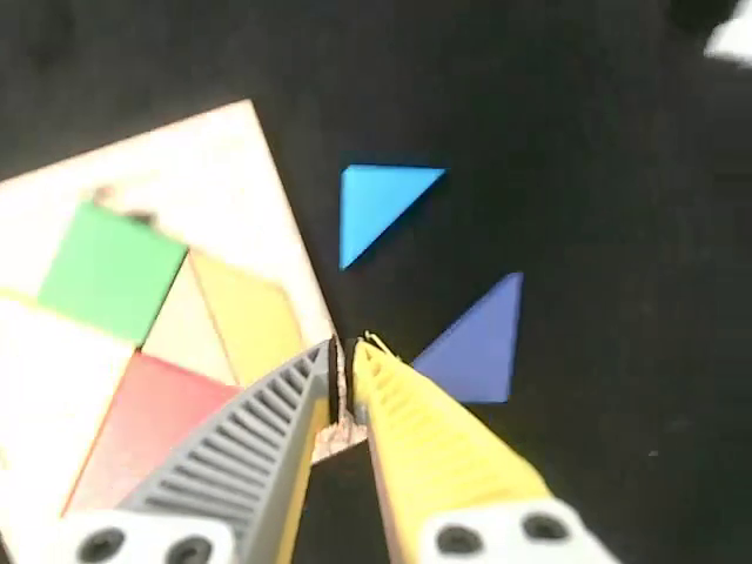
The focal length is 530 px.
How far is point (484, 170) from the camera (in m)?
0.200
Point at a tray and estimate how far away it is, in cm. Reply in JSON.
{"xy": [223, 148], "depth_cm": 17.9}
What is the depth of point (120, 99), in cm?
17.6
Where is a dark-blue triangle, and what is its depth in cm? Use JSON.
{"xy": [477, 346], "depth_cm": 19.9}
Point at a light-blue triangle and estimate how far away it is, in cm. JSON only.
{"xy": [376, 205], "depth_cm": 19.2}
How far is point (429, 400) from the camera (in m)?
0.109
